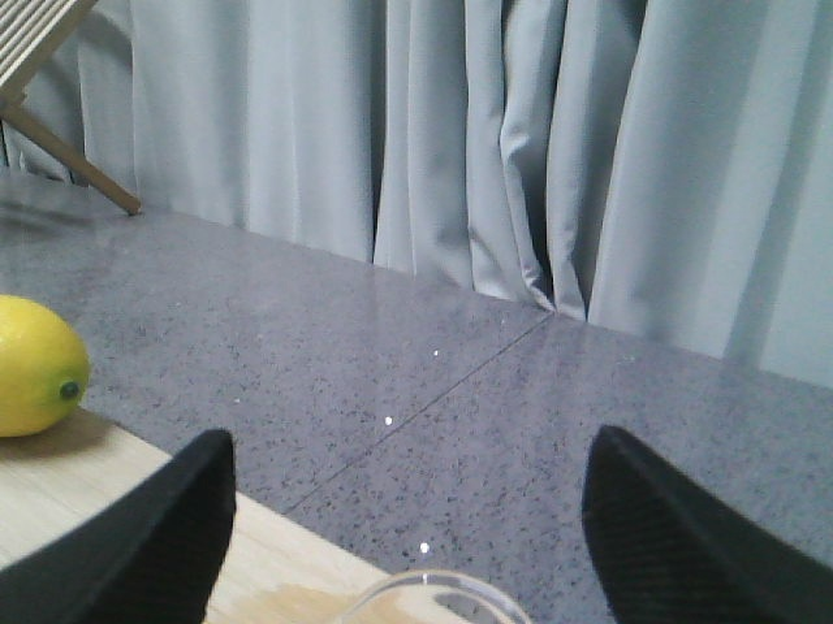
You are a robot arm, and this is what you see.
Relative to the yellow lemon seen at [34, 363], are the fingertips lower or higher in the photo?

lower

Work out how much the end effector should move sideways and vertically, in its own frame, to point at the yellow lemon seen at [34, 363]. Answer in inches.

6.5 in to the left / 2.1 in down

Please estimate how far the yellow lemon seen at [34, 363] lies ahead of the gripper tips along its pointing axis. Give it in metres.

0.155 m

